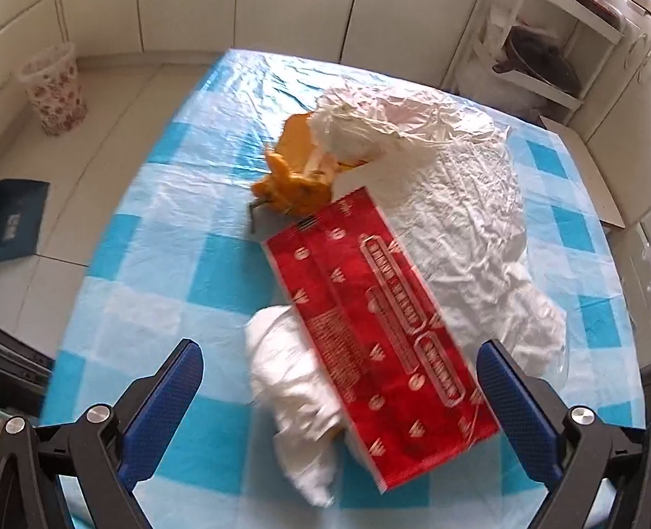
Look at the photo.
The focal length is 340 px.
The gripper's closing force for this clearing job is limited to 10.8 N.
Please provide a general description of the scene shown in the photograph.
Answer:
A table with a checked plastic covering stands in a room with a tiled floor and pale cabinets. Several discarded-looking items lie on it, including a printed packet, crumpled material and an orange object. Two gripper fingers with dark blue pads extend into the view from the lower edge.
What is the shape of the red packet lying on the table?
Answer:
The red packet is rectangular.
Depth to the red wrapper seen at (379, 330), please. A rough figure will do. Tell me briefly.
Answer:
About 0.17 m.
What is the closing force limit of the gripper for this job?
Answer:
The closing force limit is 10.8 N.
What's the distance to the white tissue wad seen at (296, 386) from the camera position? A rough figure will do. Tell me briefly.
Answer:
Depth: 0.15 m.
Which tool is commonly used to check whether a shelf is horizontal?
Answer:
A spirit level is commonly used to check whether a shelf is horizontal.
